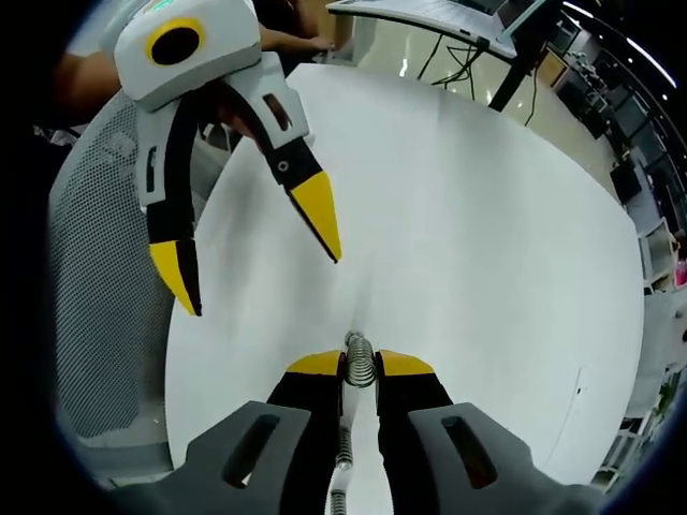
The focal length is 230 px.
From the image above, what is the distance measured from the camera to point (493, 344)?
0.191m

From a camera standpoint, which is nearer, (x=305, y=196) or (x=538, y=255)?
(x=305, y=196)

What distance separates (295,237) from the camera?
210mm

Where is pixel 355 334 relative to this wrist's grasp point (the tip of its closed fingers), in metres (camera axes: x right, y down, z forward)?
(0.000, 0.004, 0.057)

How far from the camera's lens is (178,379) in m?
0.159

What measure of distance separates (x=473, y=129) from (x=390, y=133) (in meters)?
0.149

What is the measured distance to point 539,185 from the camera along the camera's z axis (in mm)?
261

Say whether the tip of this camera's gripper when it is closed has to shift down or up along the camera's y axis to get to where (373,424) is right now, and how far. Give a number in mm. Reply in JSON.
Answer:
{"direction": "down", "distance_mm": 91}

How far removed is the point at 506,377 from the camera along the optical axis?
0.181 meters

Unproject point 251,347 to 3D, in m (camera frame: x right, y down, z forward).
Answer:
(-0.089, 0.082, 0.178)

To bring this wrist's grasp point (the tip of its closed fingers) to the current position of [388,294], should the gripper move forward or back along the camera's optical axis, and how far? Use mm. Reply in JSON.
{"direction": "forward", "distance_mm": 75}

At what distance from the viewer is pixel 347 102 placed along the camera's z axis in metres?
0.271

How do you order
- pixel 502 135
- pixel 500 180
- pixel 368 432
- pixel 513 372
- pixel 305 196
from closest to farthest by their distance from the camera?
pixel 305 196, pixel 368 432, pixel 513 372, pixel 500 180, pixel 502 135

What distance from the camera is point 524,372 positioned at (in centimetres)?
18.2

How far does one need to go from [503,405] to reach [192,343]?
33.8 centimetres

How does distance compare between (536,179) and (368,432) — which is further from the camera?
(536,179)

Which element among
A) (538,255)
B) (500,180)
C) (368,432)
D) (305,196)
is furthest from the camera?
(500,180)

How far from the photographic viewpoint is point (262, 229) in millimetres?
210

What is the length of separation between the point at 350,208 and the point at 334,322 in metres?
0.110

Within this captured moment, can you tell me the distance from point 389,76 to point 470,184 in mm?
244

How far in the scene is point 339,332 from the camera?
0.189 metres

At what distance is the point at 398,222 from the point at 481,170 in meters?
0.153

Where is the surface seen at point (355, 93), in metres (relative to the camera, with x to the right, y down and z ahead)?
(0.006, -0.242, 0.279)

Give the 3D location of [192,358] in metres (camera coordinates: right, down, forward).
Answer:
(-0.157, 0.102, 0.168)

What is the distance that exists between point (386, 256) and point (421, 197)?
7.9 centimetres

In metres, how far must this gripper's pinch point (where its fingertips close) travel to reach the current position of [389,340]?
0.071
